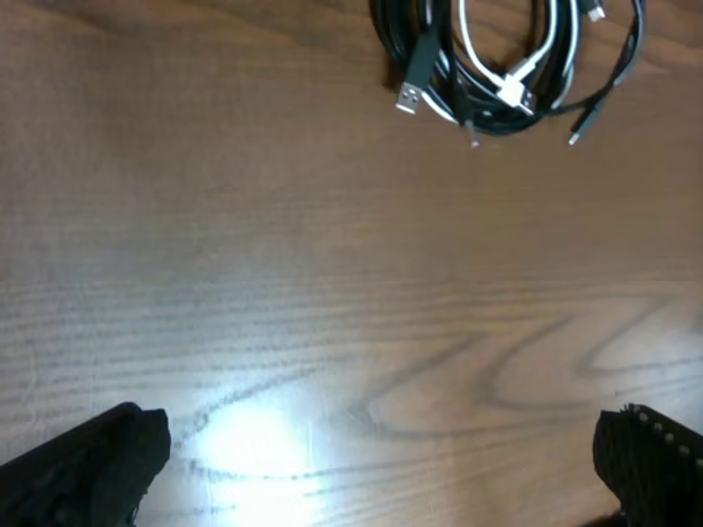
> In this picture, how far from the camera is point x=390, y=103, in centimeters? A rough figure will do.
That's 27 centimeters.
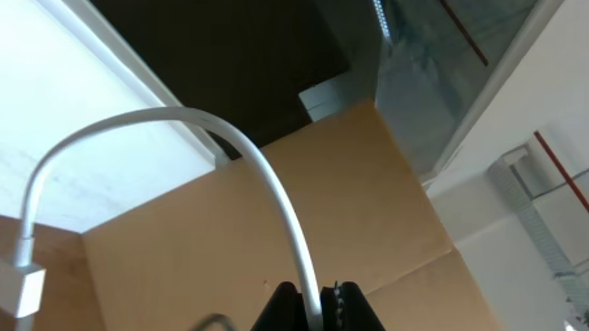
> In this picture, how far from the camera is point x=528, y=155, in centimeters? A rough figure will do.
That's 315 centimeters.
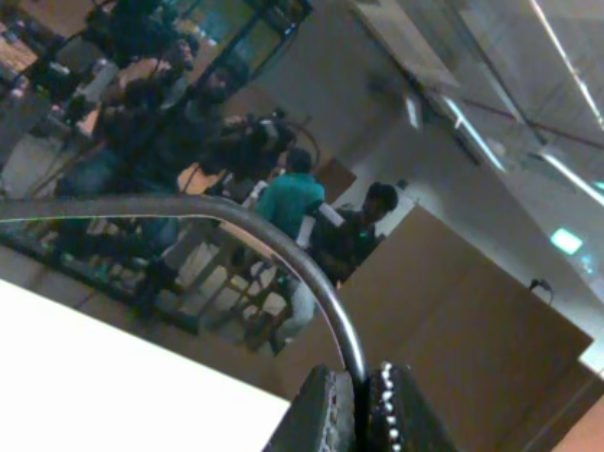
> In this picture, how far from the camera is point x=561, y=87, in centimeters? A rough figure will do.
That's 273 centimeters.
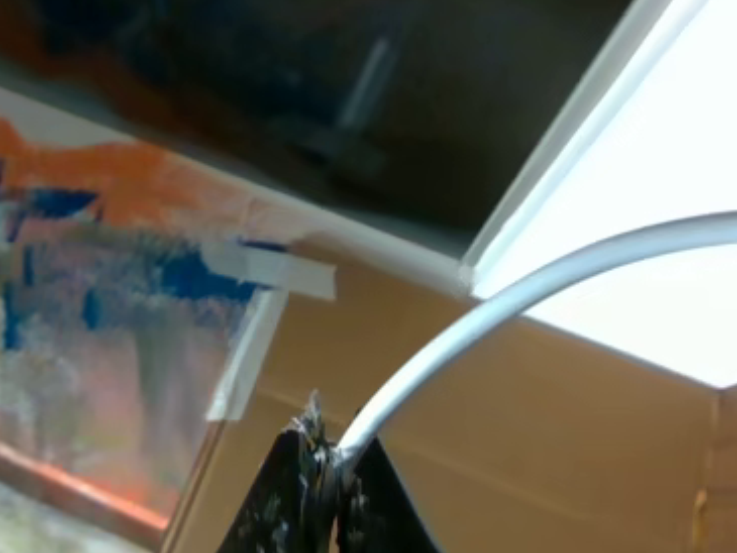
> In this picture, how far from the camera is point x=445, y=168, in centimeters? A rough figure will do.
That's 85 centimeters.
